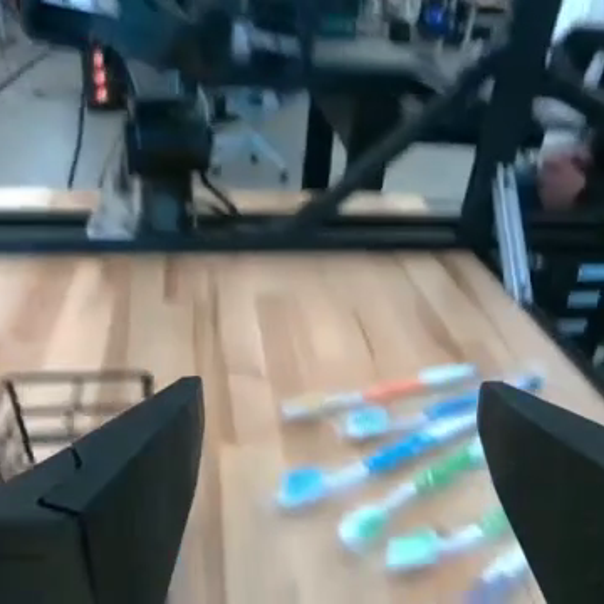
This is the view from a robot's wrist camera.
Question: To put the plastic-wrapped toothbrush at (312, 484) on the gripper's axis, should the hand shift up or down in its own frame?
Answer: down

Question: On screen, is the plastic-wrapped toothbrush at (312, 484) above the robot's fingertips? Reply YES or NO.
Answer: NO

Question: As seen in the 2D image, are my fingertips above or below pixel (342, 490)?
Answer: above

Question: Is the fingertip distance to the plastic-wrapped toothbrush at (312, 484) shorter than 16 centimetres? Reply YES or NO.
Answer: NO

